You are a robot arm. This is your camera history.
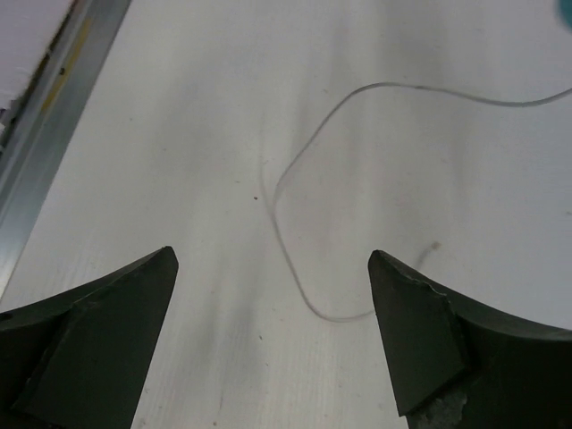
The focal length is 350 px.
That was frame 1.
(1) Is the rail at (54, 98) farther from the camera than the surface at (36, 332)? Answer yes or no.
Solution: Yes.
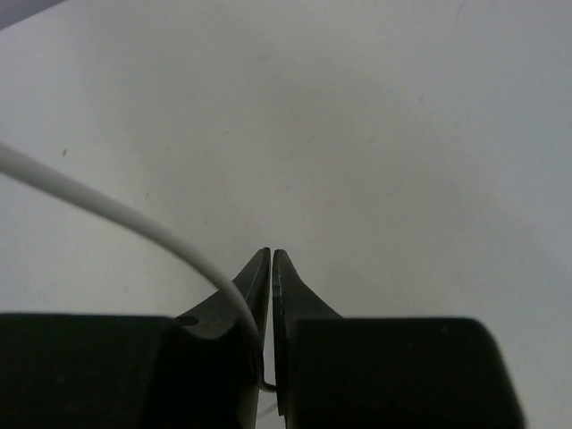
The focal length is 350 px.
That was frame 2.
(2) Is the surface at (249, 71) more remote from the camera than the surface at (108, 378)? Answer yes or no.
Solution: Yes.
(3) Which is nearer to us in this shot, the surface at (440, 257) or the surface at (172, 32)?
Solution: The surface at (440, 257) is the nearer one.
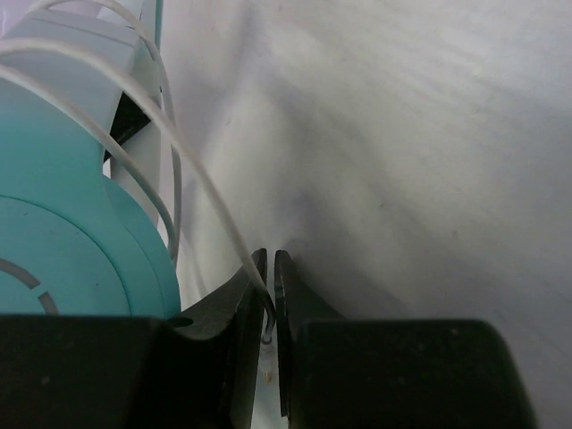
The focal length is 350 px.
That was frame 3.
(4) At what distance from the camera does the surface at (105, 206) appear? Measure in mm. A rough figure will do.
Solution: The depth is 101 mm.
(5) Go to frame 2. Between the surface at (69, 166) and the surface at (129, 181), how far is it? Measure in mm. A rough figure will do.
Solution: Roughly 67 mm.
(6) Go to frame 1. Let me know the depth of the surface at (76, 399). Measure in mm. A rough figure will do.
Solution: Somewhere near 81 mm.
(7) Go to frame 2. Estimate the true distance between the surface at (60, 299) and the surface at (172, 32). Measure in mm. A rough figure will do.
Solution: Roughly 286 mm.
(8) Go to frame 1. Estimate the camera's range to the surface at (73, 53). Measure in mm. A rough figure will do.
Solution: Its depth is about 297 mm.
